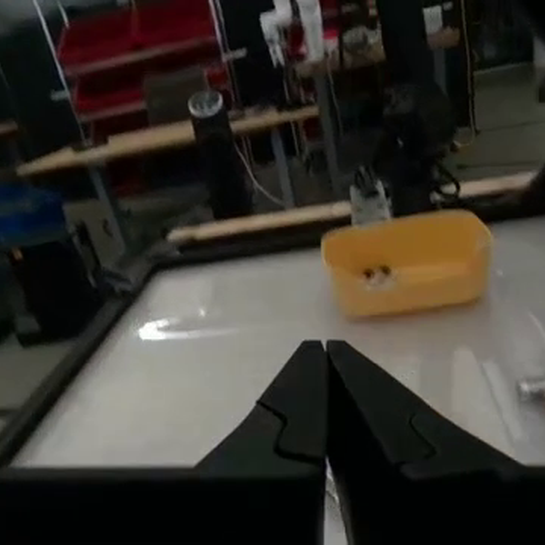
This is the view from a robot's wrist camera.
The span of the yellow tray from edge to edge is 0.142 m.
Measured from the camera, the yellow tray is 0.521 m away.
